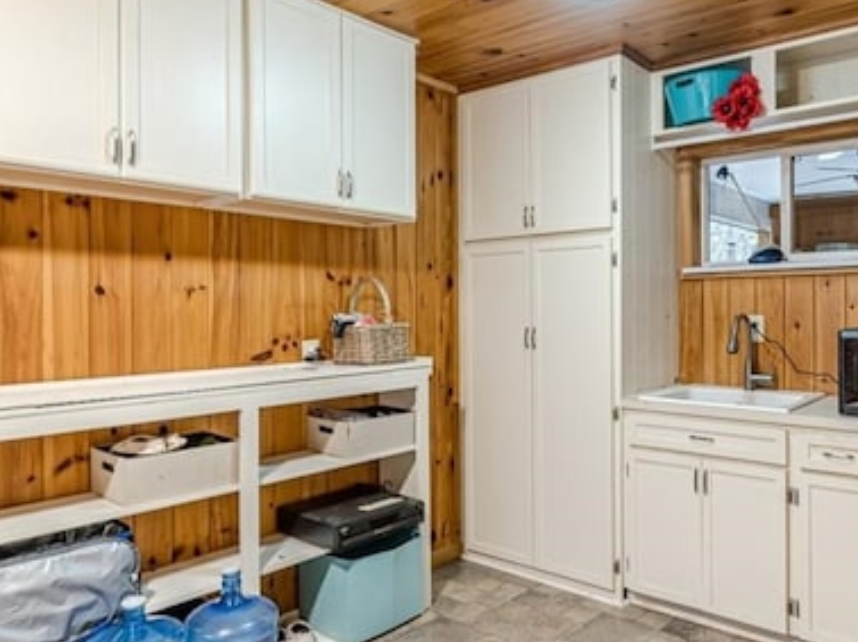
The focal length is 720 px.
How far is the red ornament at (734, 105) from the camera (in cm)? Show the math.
Edge pixels: (756, 76), (714, 121)
Physical size ≈ 25.5 cm
Size in the image = √((756 − 714)² + (121 − 76)²) = 62 px
Distance from the camera = focal length × physical size ÷ size in the image = 720 × 25.5 ÷ 62 = 296.1 cm
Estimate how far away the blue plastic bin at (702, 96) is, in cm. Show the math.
Edge pixels: (661, 85), (748, 69)
Physical size ≈ 39.1 cm
Size in the image = √((748 − 661)² + (85 − 69)²) = 88 px
Distance from the camera = focal length × physical size ÷ size in the image = 720 × 39.1 ÷ 88 = 319.9 cm
